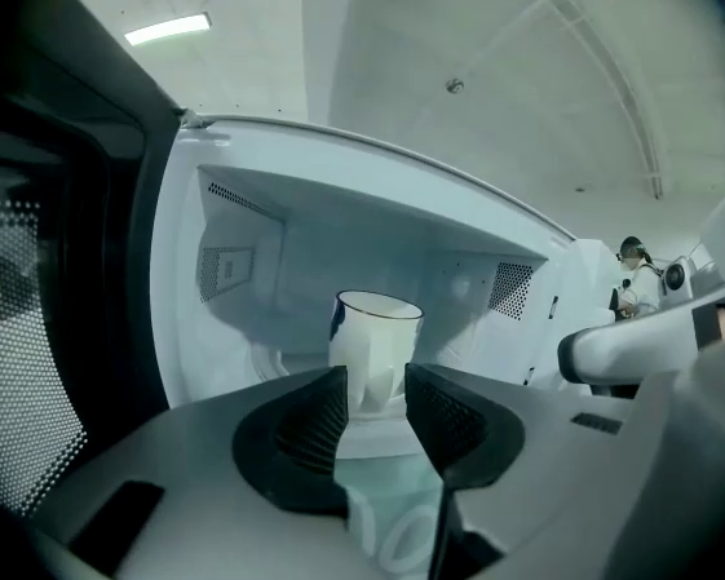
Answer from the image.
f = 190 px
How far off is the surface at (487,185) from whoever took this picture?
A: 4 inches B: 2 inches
A
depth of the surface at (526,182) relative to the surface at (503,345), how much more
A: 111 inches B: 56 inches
A
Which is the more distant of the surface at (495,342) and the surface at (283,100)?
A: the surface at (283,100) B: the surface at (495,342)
A
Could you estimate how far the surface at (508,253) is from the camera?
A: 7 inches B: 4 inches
A
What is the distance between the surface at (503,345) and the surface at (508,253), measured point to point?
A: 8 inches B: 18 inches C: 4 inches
C
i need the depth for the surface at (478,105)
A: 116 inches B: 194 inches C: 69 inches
C
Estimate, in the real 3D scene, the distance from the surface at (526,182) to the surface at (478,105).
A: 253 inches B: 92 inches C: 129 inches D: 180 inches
B
